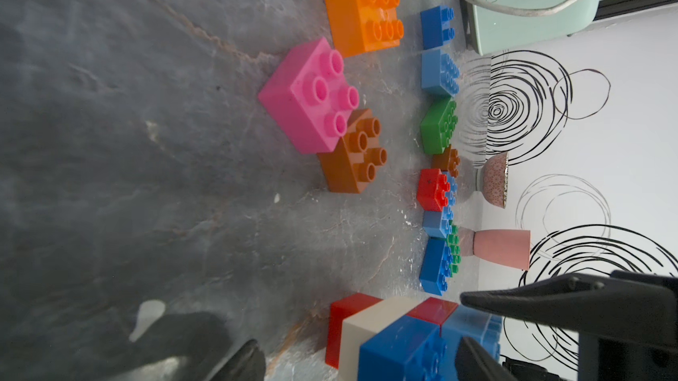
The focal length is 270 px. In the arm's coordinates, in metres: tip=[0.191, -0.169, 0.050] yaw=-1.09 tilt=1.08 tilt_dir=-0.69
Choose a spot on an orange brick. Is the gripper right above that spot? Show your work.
Orange brick: at (362, 0)
Going straight down, the gripper lands at: (274, 311)
Gap right in the picture ≈ 0.047 m
Gap up in the picture ≈ 0.135 m
Picture right, in the arm's axes = (cos(yaw), sin(yaw)) = (cos(-1.09), sin(-1.09)) = (0.462, -0.887)
Picture up, in the arm's axes = (-sin(yaw), cos(yaw)) = (0.887, 0.462)
Move = gap right × picture right + gap up × picture up = 0.047 × (0.462, -0.887) + 0.135 × (0.887, 0.462) = (0.141, 0.021) m
New position = tip + move = (0.191, -0.169) + (0.141, 0.021) = (0.332, -0.148) m
Length of the move = √(0.141² + 0.021²) = 0.143 m
Lined up (within 0.02 m)? 0.143 ≥ 0.02, so no
